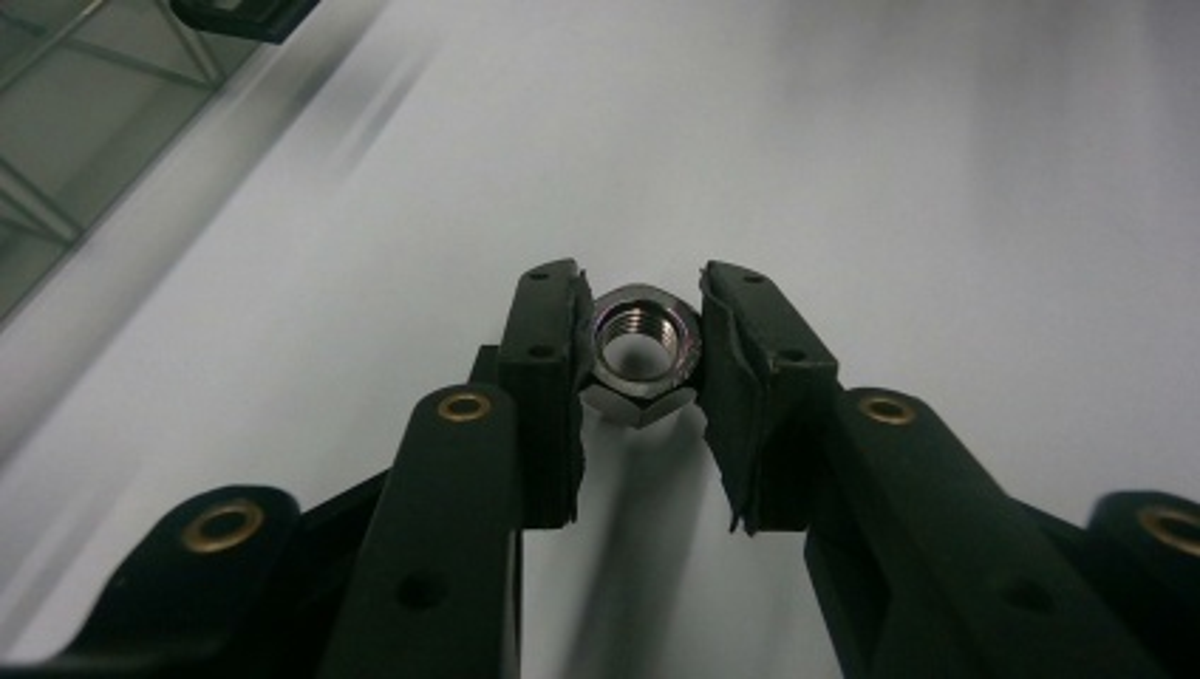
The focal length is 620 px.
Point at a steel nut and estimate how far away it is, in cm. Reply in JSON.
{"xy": [635, 397], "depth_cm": 9.1}
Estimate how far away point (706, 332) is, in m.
0.095
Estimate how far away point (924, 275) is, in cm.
13.0
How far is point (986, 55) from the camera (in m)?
0.164
